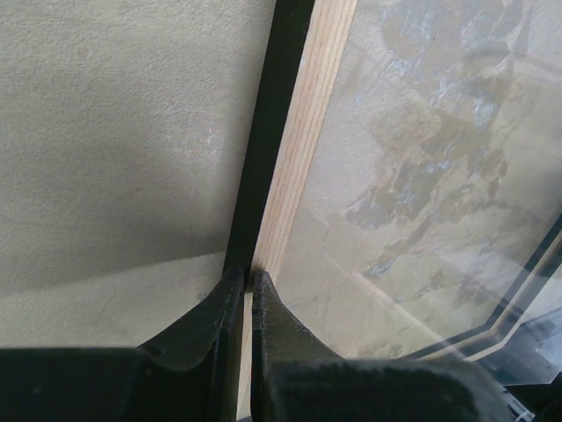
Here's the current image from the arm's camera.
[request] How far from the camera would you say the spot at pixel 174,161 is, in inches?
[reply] 5
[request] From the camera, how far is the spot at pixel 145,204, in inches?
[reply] 5
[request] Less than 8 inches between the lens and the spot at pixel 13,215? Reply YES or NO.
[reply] YES
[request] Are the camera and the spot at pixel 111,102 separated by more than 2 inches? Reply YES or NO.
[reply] YES
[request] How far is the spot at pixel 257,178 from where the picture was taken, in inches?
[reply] 5
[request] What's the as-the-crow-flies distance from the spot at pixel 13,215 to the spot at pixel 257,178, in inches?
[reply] 3
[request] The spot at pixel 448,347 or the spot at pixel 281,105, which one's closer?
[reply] spot at pixel 281,105
